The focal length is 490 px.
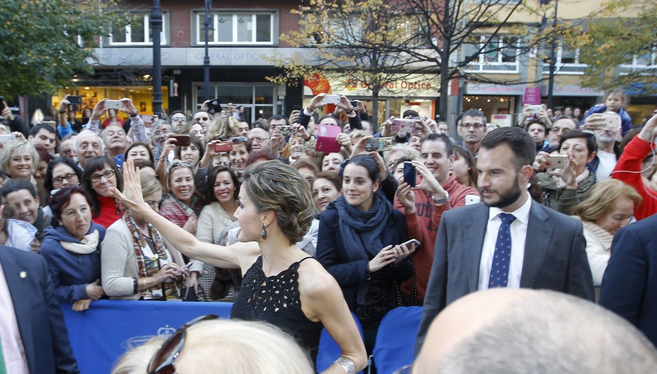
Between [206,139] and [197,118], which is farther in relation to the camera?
[197,118]

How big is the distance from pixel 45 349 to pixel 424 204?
3162 mm

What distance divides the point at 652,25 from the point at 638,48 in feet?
2.30

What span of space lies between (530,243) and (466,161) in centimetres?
254

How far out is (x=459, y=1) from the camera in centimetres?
1097

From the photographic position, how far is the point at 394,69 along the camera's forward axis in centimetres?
1552

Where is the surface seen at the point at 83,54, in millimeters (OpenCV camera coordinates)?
(-7572, -4091, 15023)

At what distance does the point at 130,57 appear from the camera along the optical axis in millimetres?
23719

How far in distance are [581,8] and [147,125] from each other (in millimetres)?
22248

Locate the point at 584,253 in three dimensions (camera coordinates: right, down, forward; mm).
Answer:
(1418, 368, 2695)

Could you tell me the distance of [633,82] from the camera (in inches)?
720

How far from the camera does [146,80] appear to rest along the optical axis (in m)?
23.7

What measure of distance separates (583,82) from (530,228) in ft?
62.1

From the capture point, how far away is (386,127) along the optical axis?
608 centimetres

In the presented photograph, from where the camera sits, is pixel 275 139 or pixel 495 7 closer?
pixel 275 139

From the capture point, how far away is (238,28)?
24.7 m

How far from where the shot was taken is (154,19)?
9.74 meters

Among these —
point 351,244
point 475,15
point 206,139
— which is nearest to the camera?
point 351,244

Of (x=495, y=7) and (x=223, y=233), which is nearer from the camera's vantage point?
(x=223, y=233)

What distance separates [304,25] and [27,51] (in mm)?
12927

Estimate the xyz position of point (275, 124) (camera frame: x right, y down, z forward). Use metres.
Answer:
(-0.95, -1.11, 8.70)

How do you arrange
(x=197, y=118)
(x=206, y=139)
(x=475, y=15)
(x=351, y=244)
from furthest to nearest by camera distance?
(x=475, y=15) → (x=197, y=118) → (x=206, y=139) → (x=351, y=244)

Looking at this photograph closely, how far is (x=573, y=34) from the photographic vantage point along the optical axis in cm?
1216
